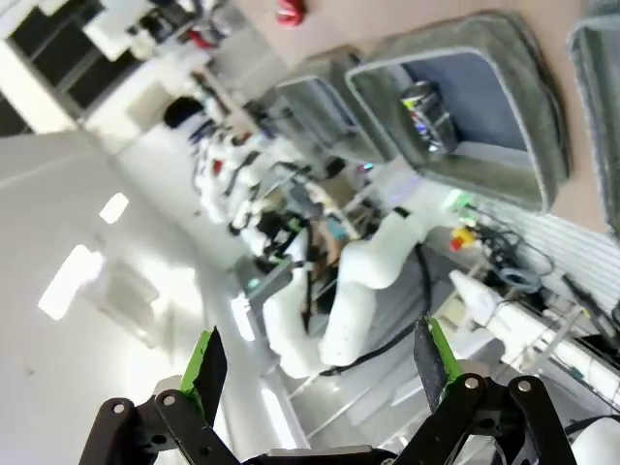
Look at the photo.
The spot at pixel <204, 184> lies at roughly eight feet from the camera.
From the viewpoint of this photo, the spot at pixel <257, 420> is ten feet away.
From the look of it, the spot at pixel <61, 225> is ten feet from the camera.
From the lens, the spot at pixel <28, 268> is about seven feet away.
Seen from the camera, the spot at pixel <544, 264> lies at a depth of three feet.
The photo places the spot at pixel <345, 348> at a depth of three feet.
